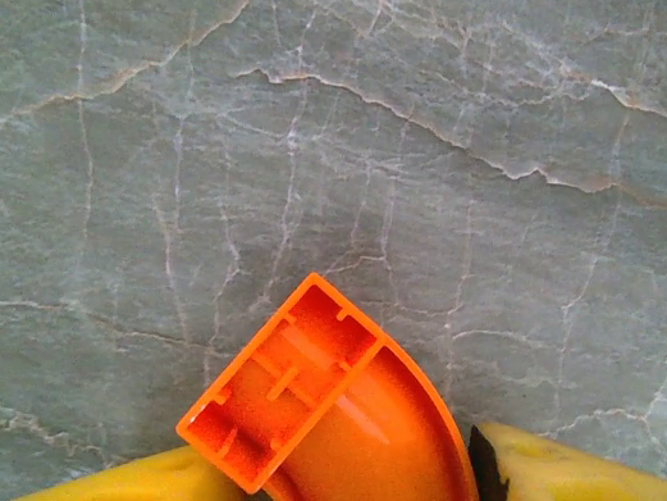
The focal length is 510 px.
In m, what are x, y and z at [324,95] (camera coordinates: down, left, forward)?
(-0.029, 0.002, 0.097)

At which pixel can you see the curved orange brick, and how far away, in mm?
[295,379], 78 mm

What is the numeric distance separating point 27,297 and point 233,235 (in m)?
0.039

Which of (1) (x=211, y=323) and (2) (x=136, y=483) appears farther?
(1) (x=211, y=323)

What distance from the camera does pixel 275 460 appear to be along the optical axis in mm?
72

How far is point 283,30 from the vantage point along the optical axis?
0.097 meters

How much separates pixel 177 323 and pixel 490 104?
2.88 inches

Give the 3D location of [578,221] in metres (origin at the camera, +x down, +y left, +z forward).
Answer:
(-0.006, -0.048, 0.098)

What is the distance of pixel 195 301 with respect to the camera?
94 millimetres

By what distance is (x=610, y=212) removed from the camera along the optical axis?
0.098 metres

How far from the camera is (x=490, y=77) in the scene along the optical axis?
98 millimetres

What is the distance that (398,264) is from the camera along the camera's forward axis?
0.096 m

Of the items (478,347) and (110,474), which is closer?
(110,474)

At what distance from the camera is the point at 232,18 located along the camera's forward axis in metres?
0.097

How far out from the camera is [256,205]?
3.75 inches

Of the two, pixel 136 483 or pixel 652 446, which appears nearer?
pixel 136 483

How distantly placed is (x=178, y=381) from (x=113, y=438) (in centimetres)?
1.6

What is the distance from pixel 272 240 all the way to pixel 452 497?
56 mm
